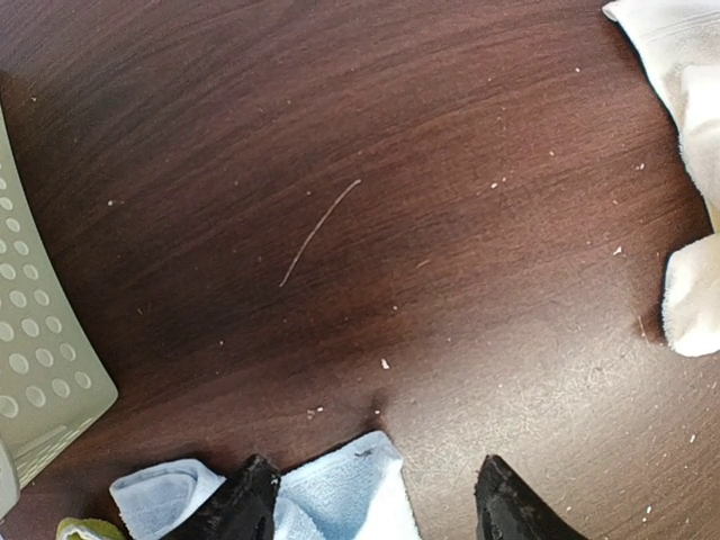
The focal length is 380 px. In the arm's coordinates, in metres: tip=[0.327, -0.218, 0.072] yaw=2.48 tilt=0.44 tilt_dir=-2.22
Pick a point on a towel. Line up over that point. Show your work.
Towel: pixel (693, 270)
Where the gripper would land: (374, 408)
Gap right in the picture ≈ 0.169 m
Gap up in the picture ≈ 0.061 m
Picture right, in the arm's axes = (cos(yaw), sin(yaw)) = (cos(2.48), sin(2.48)) = (-0.789, 0.614)
Picture up, in the arm's axes = (-sin(yaw), cos(yaw)) = (-0.614, -0.789)
Move = gap right · picture right + gap up · picture up = 0.169 · (-0.789, 0.614) + 0.061 · (-0.614, -0.789) = (-0.171, 0.056) m
Target = tip + move = (0.327, -0.218) + (-0.171, 0.056) = (0.156, -0.162) m
Distance to move = √((-0.171)² + 0.056²) = 0.180 m
Lined up before the move (within 0.02 m)? 0.180 ≥ 0.02, so no
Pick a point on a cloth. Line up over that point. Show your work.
Cloth: pixel (345, 495)
Where the gripper would land: (374, 408)
Gap right in the picture ≈ -0.012 m
Gap up in the picture ≈ -0.040 m
Picture right, in the arm's axes = (cos(yaw), sin(yaw)) = (cos(2.48), sin(2.48)) = (-0.789, 0.614)
Picture up, in the arm's axes = (-sin(yaw), cos(yaw)) = (-0.614, -0.789)
Move = gap right · picture right + gap up · picture up = -0.012 · (-0.789, 0.614) + (-0.040) · (-0.614, -0.789) = (0.034, 0.024) m
Target = tip + move = (0.327, -0.218) + (0.034, 0.024) = (0.361, -0.194) m
Distance to move = √(0.034² + 0.024²) = 0.042 m
Lined up before the move (within 0.02 m)? 0.042 ≥ 0.02, so no
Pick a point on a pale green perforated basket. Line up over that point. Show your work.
Pale green perforated basket: pixel (56, 385)
Where the gripper would land: (374, 408)
Gap right in the picture ≈ -0.131 m
Gap up in the picture ≈ 0.009 m
Picture right, in the arm's axes = (cos(yaw), sin(yaw)) = (cos(2.48), sin(2.48)) = (-0.789, 0.614)
Picture up, in the arm's axes = (-sin(yaw), cos(yaw)) = (-0.614, -0.789)
Move = gap right · picture right + gap up · picture up = -0.131 · (-0.789, 0.614) + 0.009 · (-0.614, -0.789) = (0.098, -0.088) m
Target = tip + move = (0.327, -0.218) + (0.098, -0.088) = (0.425, -0.306) m
Distance to move = √(0.098² + (-0.088)²) = 0.132 m
Lined up before the move (within 0.02 m)? 0.132 ≥ 0.02, so no
